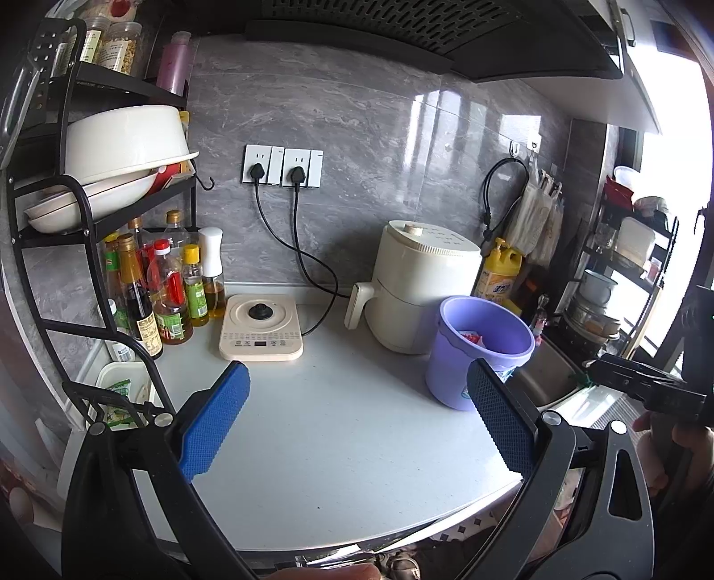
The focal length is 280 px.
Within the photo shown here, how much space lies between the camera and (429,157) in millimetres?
631

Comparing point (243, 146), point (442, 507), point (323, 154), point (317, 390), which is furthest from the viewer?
point (323, 154)

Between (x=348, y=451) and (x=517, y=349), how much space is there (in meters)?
0.366

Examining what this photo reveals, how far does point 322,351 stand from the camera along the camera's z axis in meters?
0.574

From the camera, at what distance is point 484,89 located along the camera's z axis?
22.00 inches

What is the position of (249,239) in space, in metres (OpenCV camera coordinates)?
(-0.256, -0.112, 0.618)

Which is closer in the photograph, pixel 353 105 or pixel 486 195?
pixel 353 105

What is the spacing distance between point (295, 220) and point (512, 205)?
0.648 metres

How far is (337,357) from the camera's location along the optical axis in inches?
22.28

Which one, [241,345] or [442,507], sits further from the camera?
[241,345]

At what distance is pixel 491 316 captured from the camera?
532 millimetres

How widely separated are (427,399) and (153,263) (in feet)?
1.934

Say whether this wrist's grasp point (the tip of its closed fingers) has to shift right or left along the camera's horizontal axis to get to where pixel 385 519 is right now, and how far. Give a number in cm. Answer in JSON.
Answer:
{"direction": "right", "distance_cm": 4.0}

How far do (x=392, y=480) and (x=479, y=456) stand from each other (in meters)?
0.163

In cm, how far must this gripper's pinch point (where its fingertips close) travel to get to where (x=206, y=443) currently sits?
8.0

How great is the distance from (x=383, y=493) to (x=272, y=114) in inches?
28.63

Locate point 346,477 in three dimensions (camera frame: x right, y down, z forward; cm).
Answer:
(-1.5, 27.6, 32.7)

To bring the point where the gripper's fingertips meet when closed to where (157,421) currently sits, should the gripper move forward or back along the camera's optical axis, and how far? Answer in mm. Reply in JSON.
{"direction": "back", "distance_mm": 69}

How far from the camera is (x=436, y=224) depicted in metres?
0.732

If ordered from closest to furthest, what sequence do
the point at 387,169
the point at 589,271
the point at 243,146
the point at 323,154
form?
the point at 243,146, the point at 323,154, the point at 387,169, the point at 589,271

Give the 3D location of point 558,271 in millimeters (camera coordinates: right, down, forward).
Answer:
(706, -52, 774)

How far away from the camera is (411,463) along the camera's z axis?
0.361m

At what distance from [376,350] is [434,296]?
18.0 cm

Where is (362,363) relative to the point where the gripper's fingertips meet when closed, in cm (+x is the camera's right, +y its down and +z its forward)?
(1.3, 12.7, 42.9)

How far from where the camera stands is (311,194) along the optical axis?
23.93 inches

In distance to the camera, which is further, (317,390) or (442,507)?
(317,390)

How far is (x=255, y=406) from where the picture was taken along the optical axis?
41.1cm
